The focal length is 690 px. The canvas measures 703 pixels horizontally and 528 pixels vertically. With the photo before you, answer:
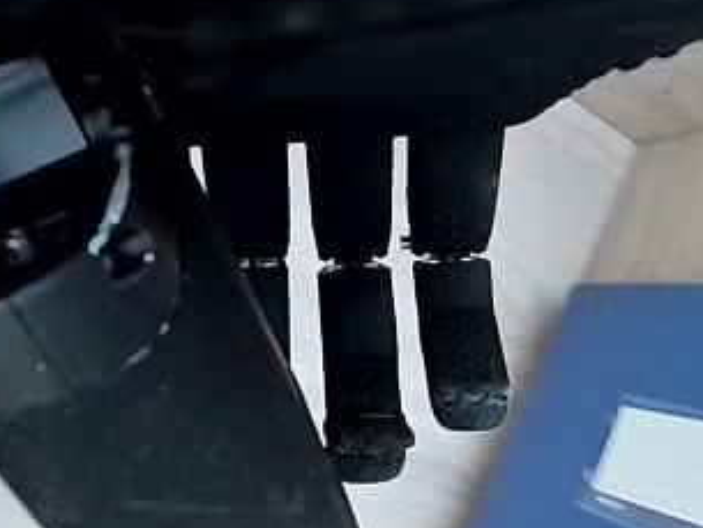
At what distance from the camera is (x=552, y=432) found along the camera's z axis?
16.44 inches

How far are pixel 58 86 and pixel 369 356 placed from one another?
0.099 m

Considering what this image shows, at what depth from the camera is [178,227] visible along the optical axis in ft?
0.192

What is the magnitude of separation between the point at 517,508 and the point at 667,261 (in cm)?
17.1

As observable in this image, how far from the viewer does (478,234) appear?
0.474ft

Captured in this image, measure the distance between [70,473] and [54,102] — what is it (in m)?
0.034

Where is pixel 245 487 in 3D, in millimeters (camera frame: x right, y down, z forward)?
(-11, 24, 72)

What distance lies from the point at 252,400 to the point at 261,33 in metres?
0.034

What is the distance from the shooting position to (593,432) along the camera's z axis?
1.307 ft

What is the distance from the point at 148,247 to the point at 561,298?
0.423m

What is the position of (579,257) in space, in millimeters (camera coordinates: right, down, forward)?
(138, -3, 452)

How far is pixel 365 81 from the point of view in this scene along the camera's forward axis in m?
0.072

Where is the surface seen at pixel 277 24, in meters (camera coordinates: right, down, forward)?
(-0.006, -0.019, 0.057)

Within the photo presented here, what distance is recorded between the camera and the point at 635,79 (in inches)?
16.44

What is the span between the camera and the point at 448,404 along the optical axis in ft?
0.450

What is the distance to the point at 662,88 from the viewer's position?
42.3 centimetres

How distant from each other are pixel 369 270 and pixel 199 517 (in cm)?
8.4

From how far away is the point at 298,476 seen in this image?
0.076 m
